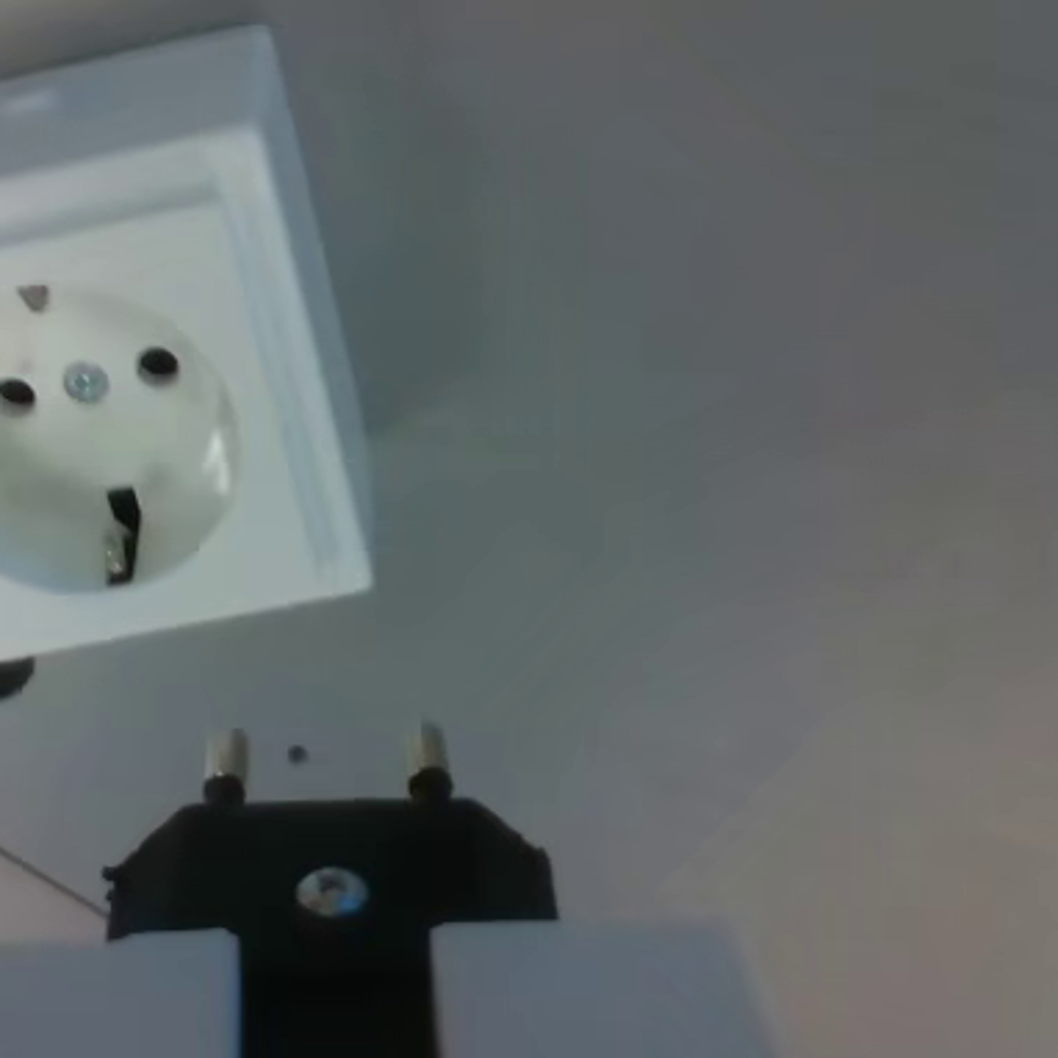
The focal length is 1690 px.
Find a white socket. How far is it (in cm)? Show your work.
Location: (51, 292)
Opposite edges: (1, 85), (123, 634)
Span in the image = √((123 - 1)² + (634 - 85)²) = 562 px
Actual span ≈ 7.4 cm
Distance = focal length · actual span / span in the image = 1690 · 7.4 / 562 = 22.3 cm
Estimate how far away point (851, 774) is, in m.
0.281
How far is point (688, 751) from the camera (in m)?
0.280
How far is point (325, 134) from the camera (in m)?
0.233
